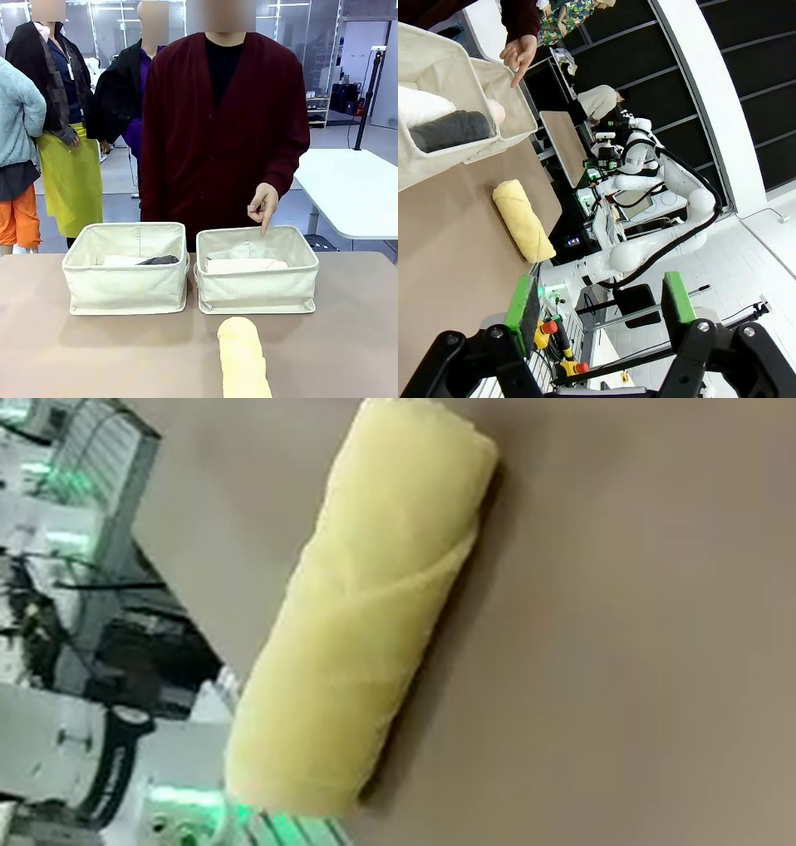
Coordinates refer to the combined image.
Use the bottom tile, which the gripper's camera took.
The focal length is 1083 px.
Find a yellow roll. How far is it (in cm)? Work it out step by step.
Pixel: (364, 596)
Opposite edges: (281, 810), (443, 406)
Apparent span = √((443 − 281)² + (810 − 406)²) = 435 px
True span ≈ 22.0 cm
Depth = focal length × true span / apparent span = 1083 × 22.0 / 435 = 54.8 cm
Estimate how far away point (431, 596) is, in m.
0.526
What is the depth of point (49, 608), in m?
2.298
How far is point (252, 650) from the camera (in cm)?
79.5
